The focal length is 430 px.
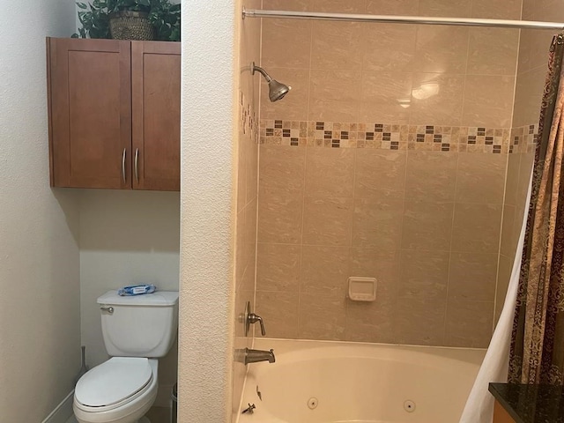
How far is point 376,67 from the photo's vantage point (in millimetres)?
2193

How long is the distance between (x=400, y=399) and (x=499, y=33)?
6.27ft

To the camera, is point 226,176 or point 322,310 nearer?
point 226,176

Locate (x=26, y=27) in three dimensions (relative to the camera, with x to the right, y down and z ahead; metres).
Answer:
(-1.18, -0.85, 2.01)

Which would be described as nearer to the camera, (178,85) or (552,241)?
(552,241)

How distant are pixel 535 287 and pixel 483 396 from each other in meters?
0.38

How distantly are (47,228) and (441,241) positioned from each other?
205 cm

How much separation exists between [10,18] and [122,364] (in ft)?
5.80

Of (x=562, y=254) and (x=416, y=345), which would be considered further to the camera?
(x=416, y=345)

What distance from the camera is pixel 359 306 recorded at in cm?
233

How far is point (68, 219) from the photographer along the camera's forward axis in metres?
2.45

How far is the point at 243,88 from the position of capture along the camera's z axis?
1.50 m

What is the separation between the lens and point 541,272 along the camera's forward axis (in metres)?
1.33

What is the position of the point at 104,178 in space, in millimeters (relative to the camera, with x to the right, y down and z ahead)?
(-921, -171, 2254)

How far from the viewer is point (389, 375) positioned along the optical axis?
2.25 metres

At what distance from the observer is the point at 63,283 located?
2420mm

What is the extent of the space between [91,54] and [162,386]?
194cm

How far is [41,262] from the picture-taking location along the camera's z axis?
2199 millimetres

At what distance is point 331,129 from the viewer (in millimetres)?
2229

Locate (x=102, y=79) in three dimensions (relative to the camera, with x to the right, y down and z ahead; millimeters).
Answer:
(-903, -664, 2189)

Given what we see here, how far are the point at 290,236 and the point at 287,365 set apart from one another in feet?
2.12
